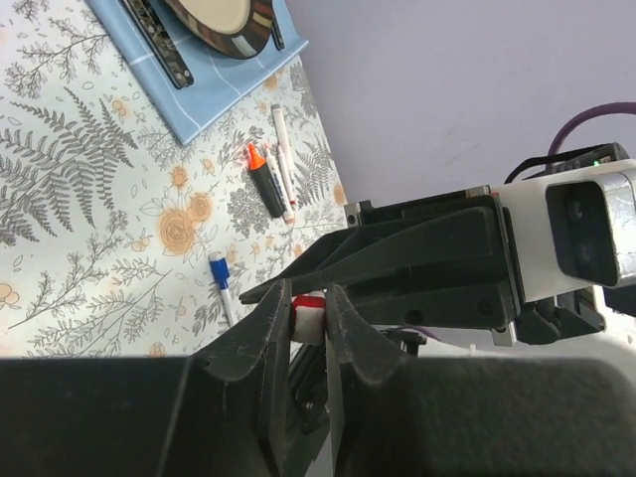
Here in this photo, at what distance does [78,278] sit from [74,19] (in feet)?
0.673

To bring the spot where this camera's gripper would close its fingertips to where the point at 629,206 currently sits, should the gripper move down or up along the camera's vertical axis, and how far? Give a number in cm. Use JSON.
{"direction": "up", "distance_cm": 3.0}

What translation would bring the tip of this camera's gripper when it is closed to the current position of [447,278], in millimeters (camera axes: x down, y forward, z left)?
(-2, 20, -61)

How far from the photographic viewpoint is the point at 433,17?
532 mm

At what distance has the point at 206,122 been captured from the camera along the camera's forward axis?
1.266ft

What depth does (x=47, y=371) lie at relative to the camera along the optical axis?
0.033 metres

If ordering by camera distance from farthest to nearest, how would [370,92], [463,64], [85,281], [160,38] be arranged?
[370,92], [463,64], [160,38], [85,281]

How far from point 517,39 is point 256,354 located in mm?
593

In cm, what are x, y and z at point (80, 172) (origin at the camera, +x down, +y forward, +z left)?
(-5.4, 30.2, 17.9)

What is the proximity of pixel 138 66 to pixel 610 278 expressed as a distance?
1.134 feet

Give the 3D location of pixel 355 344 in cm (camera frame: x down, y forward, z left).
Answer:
(2.2, 8.5, -1.0)

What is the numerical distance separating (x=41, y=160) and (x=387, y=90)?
1.584 ft

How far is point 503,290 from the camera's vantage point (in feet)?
0.516

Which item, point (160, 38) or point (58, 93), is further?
point (160, 38)

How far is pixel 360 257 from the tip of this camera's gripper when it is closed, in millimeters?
34

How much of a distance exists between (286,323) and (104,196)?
271 mm

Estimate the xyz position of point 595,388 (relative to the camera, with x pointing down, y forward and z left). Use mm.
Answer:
(12, 32, -24)

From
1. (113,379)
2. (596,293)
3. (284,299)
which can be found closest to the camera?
(113,379)

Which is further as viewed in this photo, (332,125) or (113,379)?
(332,125)

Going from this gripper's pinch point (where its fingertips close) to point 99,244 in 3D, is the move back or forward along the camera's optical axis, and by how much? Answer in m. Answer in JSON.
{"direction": "forward", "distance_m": 0.160}

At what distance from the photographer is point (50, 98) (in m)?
0.287

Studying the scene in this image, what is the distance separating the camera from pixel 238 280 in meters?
0.430

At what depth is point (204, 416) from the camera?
1.61 inches

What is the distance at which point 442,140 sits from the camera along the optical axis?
0.608 metres

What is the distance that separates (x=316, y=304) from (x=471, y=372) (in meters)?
0.097

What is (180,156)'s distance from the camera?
0.384m

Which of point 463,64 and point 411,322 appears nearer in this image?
point 411,322
